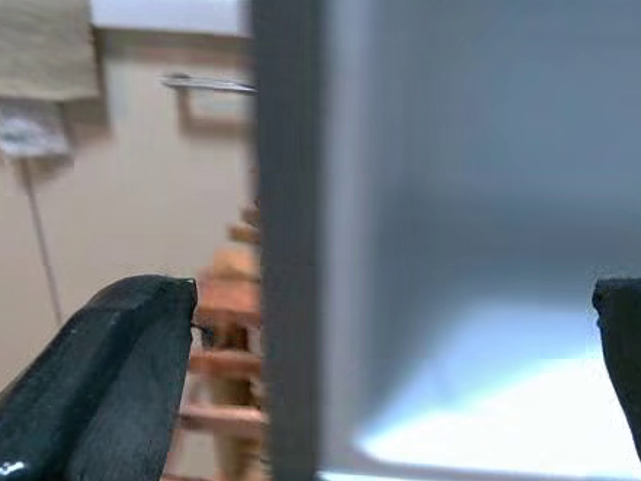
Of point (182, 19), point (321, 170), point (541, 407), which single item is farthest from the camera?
point (182, 19)

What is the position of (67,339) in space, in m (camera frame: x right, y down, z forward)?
(-0.031, 0.012, 0.073)

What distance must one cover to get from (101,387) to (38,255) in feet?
2.485

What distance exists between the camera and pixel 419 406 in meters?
0.234

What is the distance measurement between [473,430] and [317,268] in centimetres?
9.2

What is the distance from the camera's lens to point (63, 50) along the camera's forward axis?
596 millimetres

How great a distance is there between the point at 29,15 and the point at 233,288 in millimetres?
398

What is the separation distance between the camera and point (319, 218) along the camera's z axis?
19.2cm

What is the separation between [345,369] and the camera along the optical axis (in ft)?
0.733

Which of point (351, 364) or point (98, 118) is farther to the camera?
point (98, 118)

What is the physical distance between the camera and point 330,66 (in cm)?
17.6

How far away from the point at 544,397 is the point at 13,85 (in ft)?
1.974

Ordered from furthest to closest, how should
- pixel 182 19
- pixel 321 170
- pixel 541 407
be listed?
pixel 182 19
pixel 541 407
pixel 321 170

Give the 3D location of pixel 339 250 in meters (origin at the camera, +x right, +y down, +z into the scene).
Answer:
(0.006, 0.003, 0.202)

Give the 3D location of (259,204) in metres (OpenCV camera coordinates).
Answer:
(-0.020, -0.012, 0.189)

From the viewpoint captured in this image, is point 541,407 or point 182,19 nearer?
point 541,407

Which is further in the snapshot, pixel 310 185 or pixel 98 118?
pixel 98 118

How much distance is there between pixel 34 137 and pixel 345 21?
0.597 metres

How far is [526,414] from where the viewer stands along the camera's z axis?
9.12 inches

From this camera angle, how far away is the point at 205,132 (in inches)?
24.63

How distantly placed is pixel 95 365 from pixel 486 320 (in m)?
0.241

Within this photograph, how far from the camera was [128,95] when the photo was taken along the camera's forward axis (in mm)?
625

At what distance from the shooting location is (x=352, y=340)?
22.2cm
